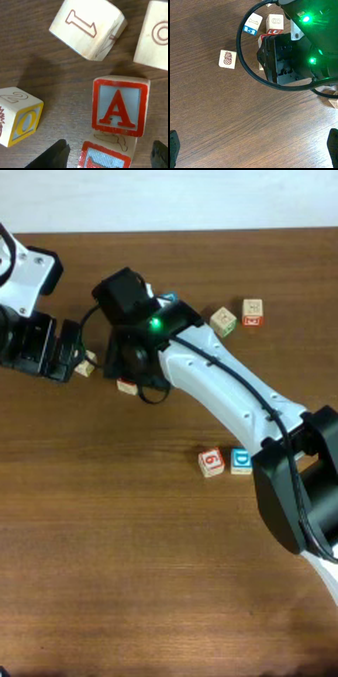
**Question:** Estimate the distance between the camera and the cube near <119, 106>. Give it in cm. No need to be exact.
**Answer:** 9 cm.

